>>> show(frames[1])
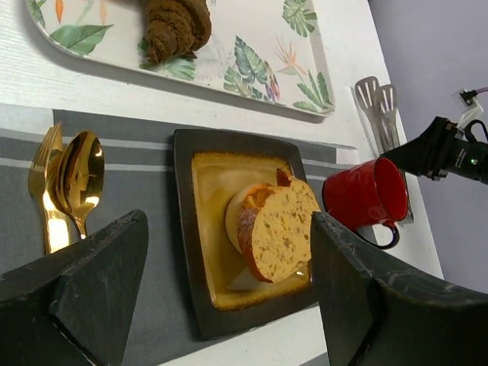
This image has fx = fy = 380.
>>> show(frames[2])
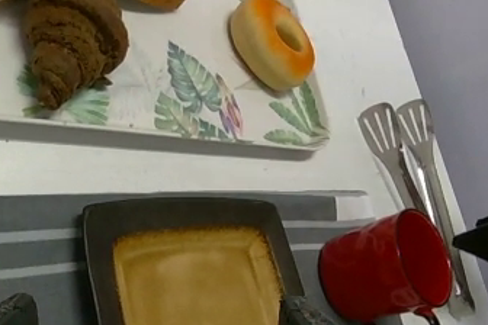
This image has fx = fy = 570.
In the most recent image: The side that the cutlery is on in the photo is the right.
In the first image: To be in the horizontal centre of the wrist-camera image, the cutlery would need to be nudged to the right.
